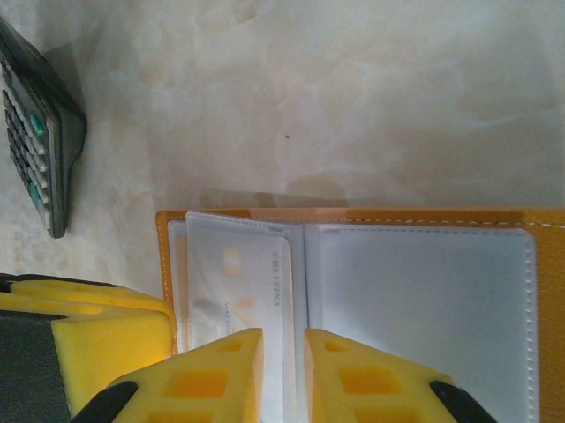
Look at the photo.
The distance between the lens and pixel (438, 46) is 8.6 centimetres.
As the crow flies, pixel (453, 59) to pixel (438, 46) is 0.5 centimetres.
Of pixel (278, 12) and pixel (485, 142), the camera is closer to pixel (485, 142).
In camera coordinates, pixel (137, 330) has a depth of 11.6 centimetres.
